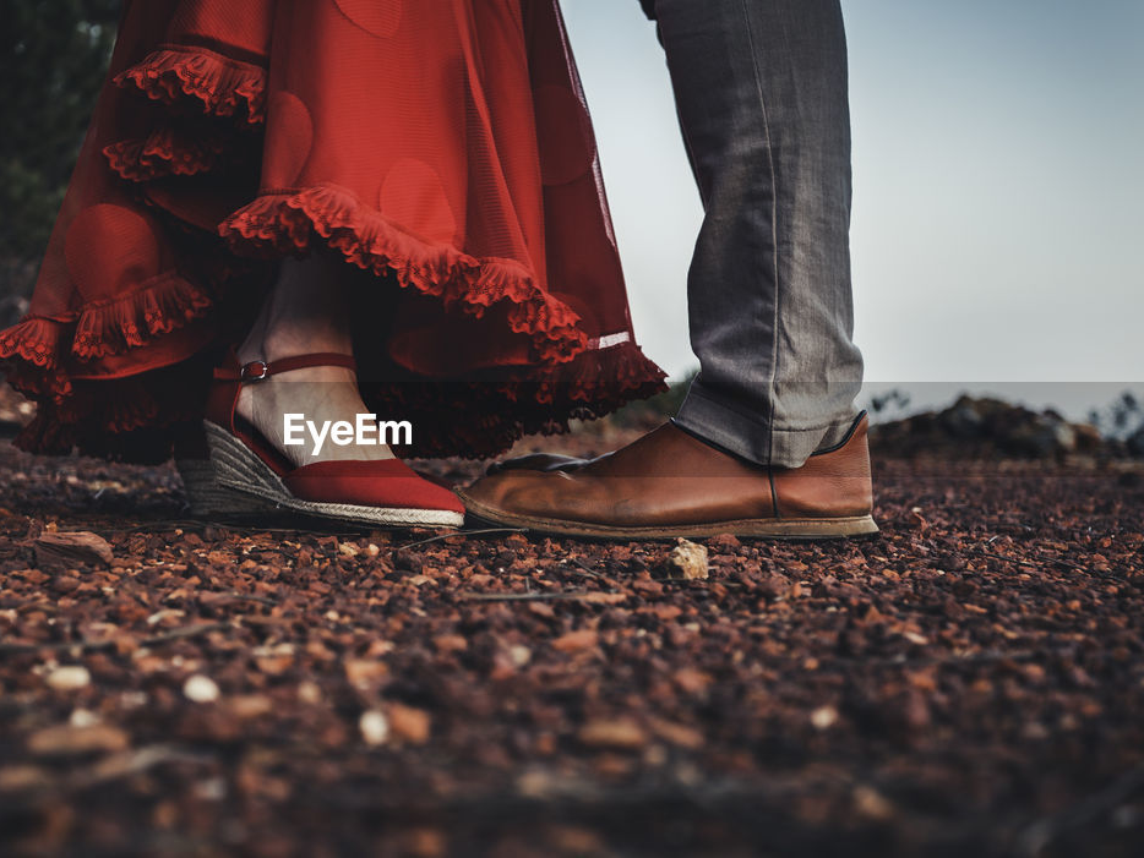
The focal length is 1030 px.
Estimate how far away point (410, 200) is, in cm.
68.8
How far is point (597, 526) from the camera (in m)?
0.733
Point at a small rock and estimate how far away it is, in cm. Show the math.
Pixel: (76, 739)
Opposite edges: (26, 742), (127, 738)
Size in pixels = √((127 - 26)² + (742 - 738)²) = 101 px
Real size ≈ 3.6 cm
Depth = focal length × real size / size in pixels = 1030 × 3.6 / 101 = 36.7 cm
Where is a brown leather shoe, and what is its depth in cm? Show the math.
Pixel: (687, 493)
Opposite edges: (461, 497), (872, 487)
Size in pixels = √((872 - 461)² + (497 - 487)²) = 411 px
Real size ≈ 29.5 cm
Depth = focal length × real size / size in pixels = 1030 × 29.5 / 411 = 73.9 cm
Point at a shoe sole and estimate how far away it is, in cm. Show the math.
Pixel: (687, 530)
Opposite edges: (468, 514), (878, 530)
Size in pixels = √((878 - 468)² + (530 - 514)²) = 410 px
Real size ≈ 29.5 cm
Depth = focal length × real size / size in pixels = 1030 × 29.5 / 410 = 74.1 cm
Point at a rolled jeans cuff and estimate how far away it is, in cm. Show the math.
Pixel: (755, 431)
Opposite edges: (674, 416), (833, 447)
Size in pixels = √((833 - 674)² + (447 - 416)²) = 162 px
Real size ≈ 11.5 cm
Depth = focal length × real size / size in pixels = 1030 × 11.5 / 162 = 73.1 cm
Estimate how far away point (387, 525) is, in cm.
71.7
